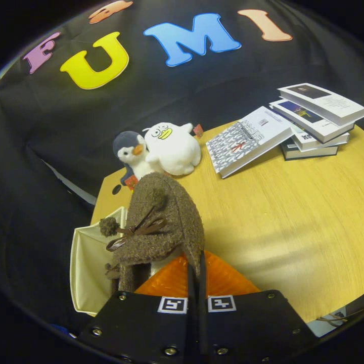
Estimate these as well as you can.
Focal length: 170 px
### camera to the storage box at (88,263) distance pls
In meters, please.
Around 0.318 meters.

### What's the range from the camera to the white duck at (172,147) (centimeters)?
Estimated at 47.9 centimeters.

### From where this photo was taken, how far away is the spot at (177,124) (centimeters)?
I'd estimate 74.4 centimeters.

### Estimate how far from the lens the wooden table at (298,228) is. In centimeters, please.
It's 27.5 centimeters away.

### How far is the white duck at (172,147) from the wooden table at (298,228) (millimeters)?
That's roughly 410 millimeters.

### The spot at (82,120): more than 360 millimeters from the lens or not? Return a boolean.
True

